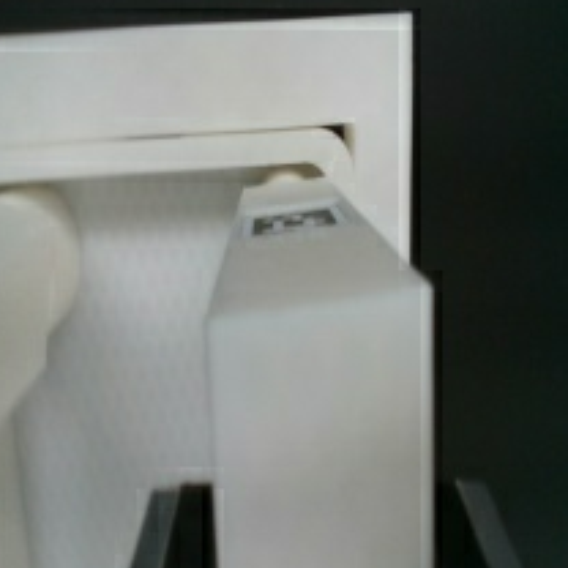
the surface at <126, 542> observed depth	201 mm.
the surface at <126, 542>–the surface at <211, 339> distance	151 mm.
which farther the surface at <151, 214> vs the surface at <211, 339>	The surface at <151, 214>.
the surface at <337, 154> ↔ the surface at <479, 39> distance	72 mm.
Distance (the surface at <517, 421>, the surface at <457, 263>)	53 mm.
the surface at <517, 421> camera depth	199 mm.
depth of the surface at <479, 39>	177 mm.
